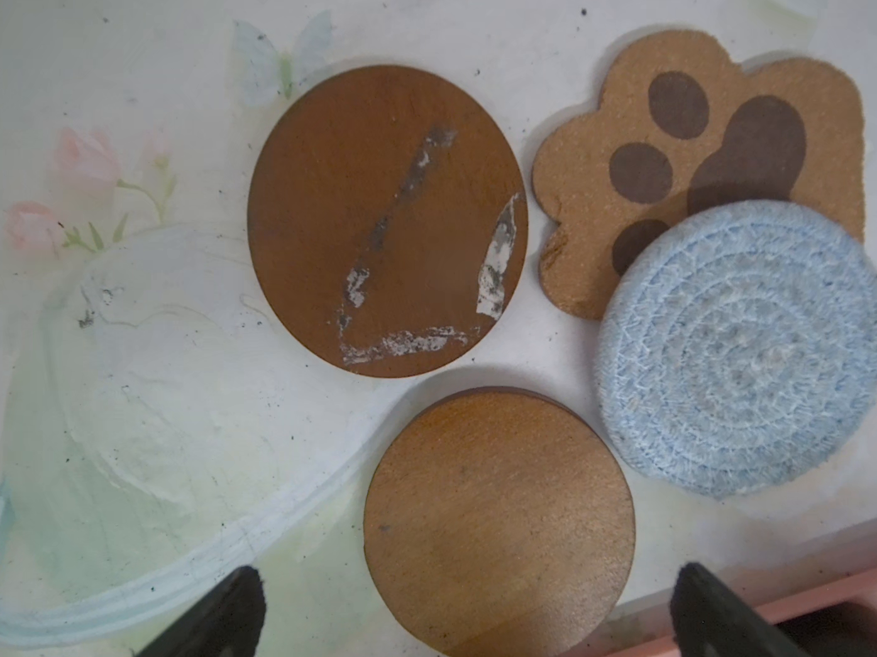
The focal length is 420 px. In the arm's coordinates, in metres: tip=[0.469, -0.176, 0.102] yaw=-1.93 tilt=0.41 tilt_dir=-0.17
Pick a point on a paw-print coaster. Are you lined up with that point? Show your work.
Paw-print coaster: at (696, 136)
Spot straight below the gripper: (482, 475)
Error right in the image ≈ 0.081 m
Error up in the image ≈ 0.121 m
Image right, in the arm's axes = (cos(yaw), sin(yaw)) = (cos(-1.93), sin(-1.93)) = (-0.352, -0.936)
Image up, in the arm's axes = (-sin(yaw), cos(yaw)) = (0.936, -0.352)
Move = error right × image right + error up × image up = 0.081 × (-0.352, -0.936) + 0.121 × (0.936, -0.352) = (0.085, -0.118) m
New position = tip + move = (0.469, -0.176) + (0.085, -0.118) = (0.554, -0.294) m
Length of the move = √(0.085² + (-0.118)²) = 0.145 m
Lined up (within 0.02 m)? 0.145 ≥ 0.02, so no
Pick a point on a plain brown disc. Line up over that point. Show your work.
Plain brown disc: at (500, 521)
Spot straight below the gripper: (482, 475)
Error right in the image ≈ 0.008 m
Error up in the image ≈ -0.018 m
Image right, in the arm's axes = (cos(yaw), sin(yaw)) = (cos(-1.93), sin(-1.93)) = (-0.352, -0.936)
Image up, in the arm's axes = (-sin(yaw), cos(yaw)) = (0.936, -0.352)
Move = error right × image right + error up × image up = 0.008 × (-0.352, -0.936) + (-0.018) × (0.936, -0.352) = (-0.020, -0.001) m
New position = tip + move = (0.469, -0.176) + (-0.020, -0.001) = (0.449, -0.177) m
Length of the move = √((-0.020)² + (-0.001)²) = 0.02002 m
Lined up to begin with (within 0.02 m)? 0.02002 ≥ 0.02, so no
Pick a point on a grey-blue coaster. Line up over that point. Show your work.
Grey-blue coaster: at (743, 338)
Spot straight below the gripper: (482, 475)
Error right in the image ≈ 0.096 m
Error up in the image ≈ 0.051 m
Image right, in the arm's axes = (cos(yaw), sin(yaw)) = (cos(-1.93), sin(-1.93)) = (-0.352, -0.936)
Image up, in the arm's axes = (-sin(yaw), cos(yaw)) = (0.936, -0.352)
Move = error right × image right + error up × image up = 0.096 × (-0.352, -0.936) + 0.051 × (0.936, -0.352) = (0.014, -0.108) m
New position = tip + move = (0.469, -0.176) + (0.014, -0.108) = (0.483, -0.284) m
Length of the move = √(0.014² + (-0.108)²) = 0.109 m
Lined up to begin with (within 0.02 m)? 0.109 ≥ 0.02, so no
